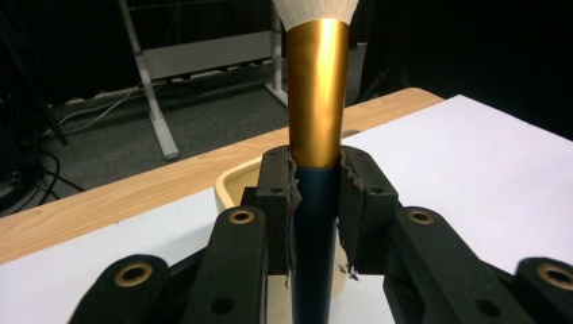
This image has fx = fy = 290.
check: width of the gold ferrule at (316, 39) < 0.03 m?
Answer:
yep
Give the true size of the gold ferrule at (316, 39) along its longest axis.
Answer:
0.043 m
